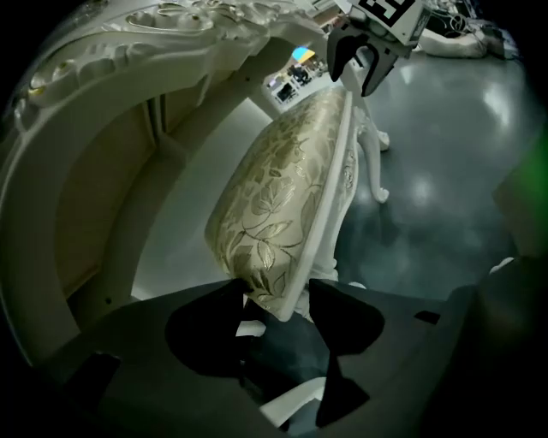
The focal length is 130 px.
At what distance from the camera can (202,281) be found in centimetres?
40.7

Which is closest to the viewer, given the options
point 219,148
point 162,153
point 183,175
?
point 162,153

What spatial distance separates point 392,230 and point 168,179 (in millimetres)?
731

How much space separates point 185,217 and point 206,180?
14.9 cm

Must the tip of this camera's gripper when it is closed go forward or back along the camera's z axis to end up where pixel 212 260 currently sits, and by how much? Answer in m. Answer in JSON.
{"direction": "forward", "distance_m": 0.327}

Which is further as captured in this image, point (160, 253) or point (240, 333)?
point (240, 333)

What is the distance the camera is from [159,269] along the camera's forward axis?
31.6 cm

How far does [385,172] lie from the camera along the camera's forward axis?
429 millimetres

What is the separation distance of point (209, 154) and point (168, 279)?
45.9 cm

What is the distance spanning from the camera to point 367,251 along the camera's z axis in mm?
370

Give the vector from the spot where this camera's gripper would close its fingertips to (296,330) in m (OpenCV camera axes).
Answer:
(0.068, 0.373, 0.282)

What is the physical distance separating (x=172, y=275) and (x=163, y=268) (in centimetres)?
3.9

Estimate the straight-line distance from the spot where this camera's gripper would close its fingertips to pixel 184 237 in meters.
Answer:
0.41

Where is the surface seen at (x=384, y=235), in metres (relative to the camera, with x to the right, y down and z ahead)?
(0.357, 0.059, 0.351)

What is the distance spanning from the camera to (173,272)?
0.34 metres

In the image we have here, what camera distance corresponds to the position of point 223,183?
0.46m

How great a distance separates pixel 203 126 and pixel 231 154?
5.99 inches

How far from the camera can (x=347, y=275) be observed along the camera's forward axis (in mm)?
383

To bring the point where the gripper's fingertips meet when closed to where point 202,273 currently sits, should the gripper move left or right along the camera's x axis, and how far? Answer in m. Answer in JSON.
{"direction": "left", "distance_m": 0.275}

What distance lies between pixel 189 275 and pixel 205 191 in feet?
0.99

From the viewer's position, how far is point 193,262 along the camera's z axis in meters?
0.39

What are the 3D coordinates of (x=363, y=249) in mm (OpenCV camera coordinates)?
(294, 107, 383)

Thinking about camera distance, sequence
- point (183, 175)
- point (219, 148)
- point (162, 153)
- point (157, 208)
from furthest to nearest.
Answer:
point (219, 148) → point (183, 175) → point (157, 208) → point (162, 153)

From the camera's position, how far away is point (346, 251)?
0.42 m

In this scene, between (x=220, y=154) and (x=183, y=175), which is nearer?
(x=183, y=175)

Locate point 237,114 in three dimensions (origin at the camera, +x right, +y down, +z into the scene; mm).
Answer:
(-167, -449, 459)

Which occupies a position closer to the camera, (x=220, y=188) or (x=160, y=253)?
(x=160, y=253)
